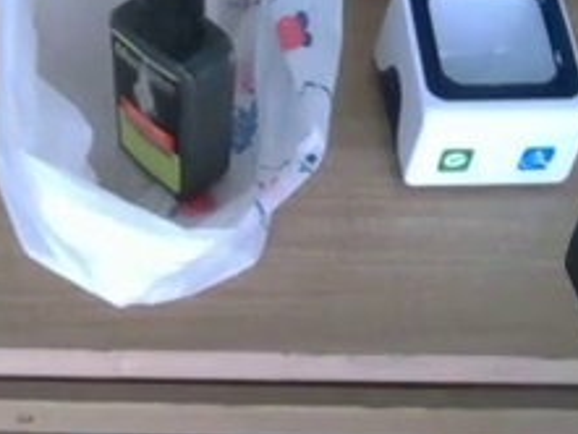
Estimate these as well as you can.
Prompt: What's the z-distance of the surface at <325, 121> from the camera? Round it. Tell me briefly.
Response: The camera sees the surface at <325, 121> at a depth of 0.44 meters.

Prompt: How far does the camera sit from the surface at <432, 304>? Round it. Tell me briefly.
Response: In camera coordinates, the surface at <432, 304> has a depth of 0.46 meters.

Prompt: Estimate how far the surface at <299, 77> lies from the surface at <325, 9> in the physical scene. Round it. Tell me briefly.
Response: Straight-line distance, the surface at <325, 9> to the surface at <299, 77>: 0.05 meters.

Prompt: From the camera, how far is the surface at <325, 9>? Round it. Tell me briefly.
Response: The surface at <325, 9> lies at roughly 0.49 meters from the camera.

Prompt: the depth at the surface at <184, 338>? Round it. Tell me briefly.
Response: Measured from the camera, the surface at <184, 338> is 0.43 meters away.

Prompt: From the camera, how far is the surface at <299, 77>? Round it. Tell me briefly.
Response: Measured from the camera, the surface at <299, 77> is 0.46 meters away.

